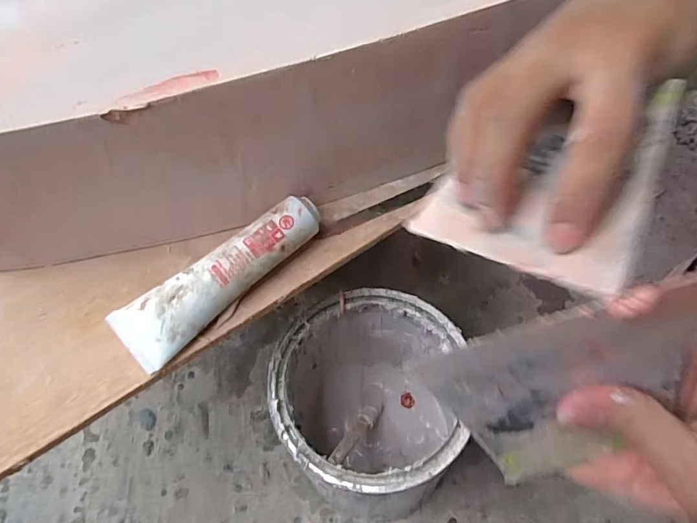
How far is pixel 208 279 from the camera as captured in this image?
0.315 meters

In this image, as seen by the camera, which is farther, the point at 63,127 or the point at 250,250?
the point at 250,250

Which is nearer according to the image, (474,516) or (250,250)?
(250,250)

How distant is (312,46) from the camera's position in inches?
10.75

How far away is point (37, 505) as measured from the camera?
0.506 metres

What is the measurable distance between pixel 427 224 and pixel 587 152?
9.3 centimetres

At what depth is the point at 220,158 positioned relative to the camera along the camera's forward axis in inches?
12.03

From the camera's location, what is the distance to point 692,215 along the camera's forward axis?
671 millimetres

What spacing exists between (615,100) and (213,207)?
265mm

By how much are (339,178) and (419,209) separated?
0.114 m

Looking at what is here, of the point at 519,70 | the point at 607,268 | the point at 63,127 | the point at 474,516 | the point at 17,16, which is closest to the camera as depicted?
the point at 607,268

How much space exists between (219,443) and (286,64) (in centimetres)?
44.8

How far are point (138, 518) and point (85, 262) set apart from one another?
318 millimetres

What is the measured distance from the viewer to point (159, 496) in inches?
20.07

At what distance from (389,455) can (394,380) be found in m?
0.082

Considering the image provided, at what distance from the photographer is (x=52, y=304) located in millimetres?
346

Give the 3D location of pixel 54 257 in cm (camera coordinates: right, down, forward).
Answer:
(-23.4, -0.3, 35.3)

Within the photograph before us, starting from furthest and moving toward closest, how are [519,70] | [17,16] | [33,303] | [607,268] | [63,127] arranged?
[33,303] > [17,16] > [63,127] > [519,70] > [607,268]

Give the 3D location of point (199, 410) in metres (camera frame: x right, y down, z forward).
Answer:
(-0.185, 0.185, 0.558)

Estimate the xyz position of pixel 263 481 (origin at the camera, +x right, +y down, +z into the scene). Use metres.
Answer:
(-0.097, 0.250, 0.511)

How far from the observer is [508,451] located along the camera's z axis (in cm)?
22.8

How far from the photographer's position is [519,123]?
0.629ft

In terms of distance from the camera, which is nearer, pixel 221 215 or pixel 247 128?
pixel 247 128
